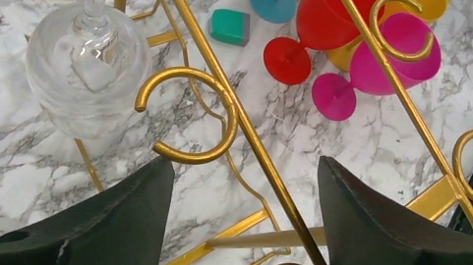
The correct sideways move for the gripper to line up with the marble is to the left.
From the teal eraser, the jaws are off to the right as seen in the photo.
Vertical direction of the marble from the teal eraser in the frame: down
